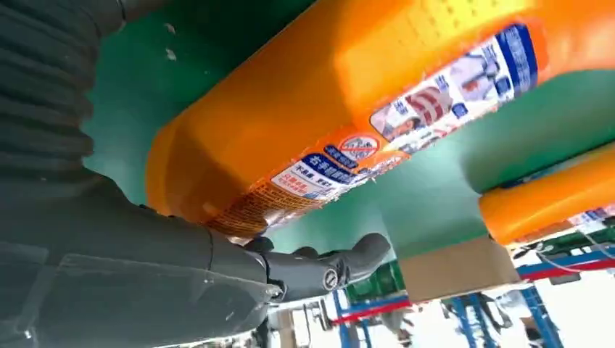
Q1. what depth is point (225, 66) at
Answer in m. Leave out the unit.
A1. 0.160

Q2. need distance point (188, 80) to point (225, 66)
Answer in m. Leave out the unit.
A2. 0.022

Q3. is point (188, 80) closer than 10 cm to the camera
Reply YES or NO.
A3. NO

